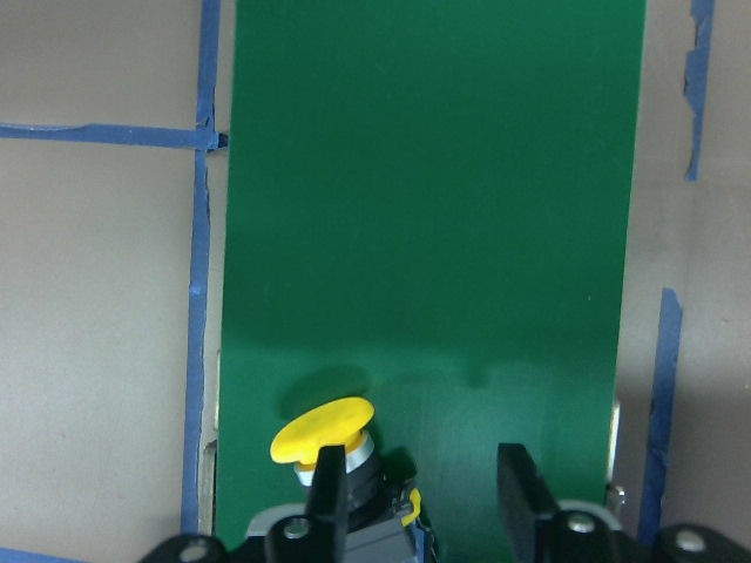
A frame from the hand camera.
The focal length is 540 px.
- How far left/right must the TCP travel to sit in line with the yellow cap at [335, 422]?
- 1.1 in left.
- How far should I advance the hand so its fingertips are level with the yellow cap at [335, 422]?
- Roughly 1.6 in ahead of the tips.
